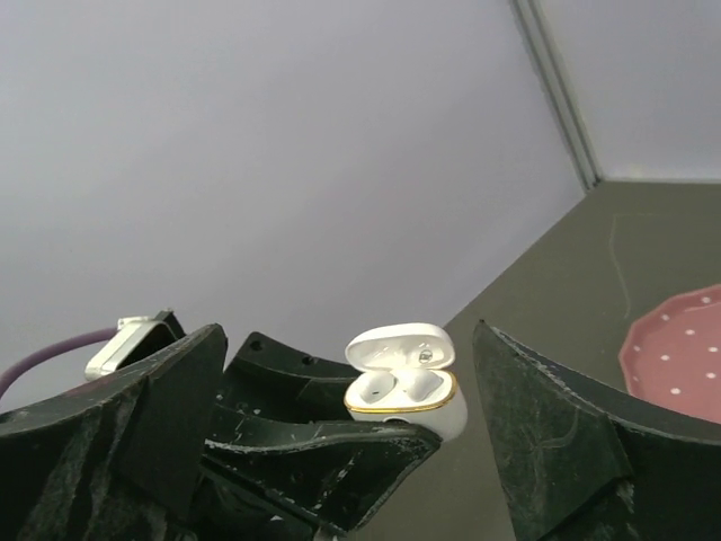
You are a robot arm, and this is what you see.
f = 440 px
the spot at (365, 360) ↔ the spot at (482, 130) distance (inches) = 25
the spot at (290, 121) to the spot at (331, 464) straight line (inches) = 20
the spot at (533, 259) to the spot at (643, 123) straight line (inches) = 11
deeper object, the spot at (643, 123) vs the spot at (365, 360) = spot at (643, 123)
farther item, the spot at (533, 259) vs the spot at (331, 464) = spot at (533, 259)
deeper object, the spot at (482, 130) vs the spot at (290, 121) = spot at (482, 130)
